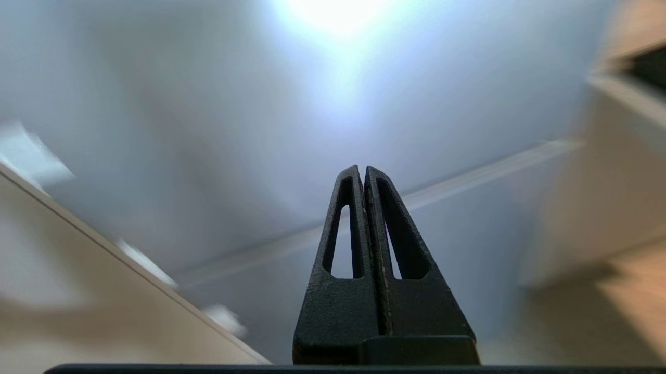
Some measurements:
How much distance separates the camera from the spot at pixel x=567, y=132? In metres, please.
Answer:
~0.452 metres
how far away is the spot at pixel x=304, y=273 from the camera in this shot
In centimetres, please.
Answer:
~52.9 centimetres
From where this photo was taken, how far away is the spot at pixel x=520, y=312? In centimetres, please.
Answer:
~103.4 centimetres
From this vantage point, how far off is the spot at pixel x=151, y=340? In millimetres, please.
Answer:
~745 millimetres
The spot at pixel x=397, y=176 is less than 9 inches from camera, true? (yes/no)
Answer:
no
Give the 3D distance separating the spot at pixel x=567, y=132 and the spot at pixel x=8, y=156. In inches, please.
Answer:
~25.9 inches
